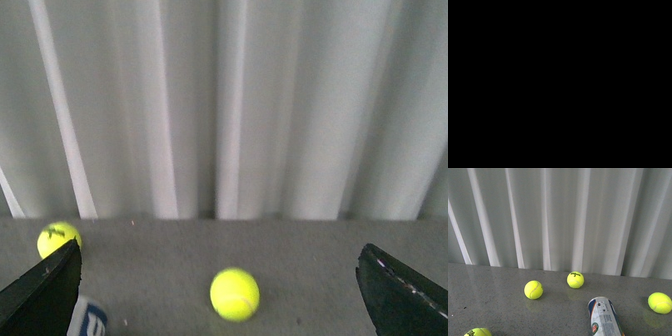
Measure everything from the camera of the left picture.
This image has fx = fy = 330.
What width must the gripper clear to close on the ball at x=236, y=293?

2.7 in

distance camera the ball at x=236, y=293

17.3 in

